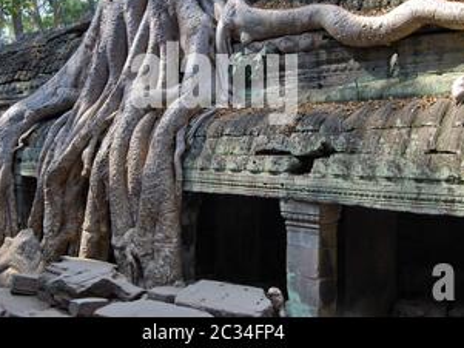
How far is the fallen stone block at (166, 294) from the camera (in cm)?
470.7
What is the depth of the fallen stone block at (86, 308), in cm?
461.7
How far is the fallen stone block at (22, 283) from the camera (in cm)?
551.2
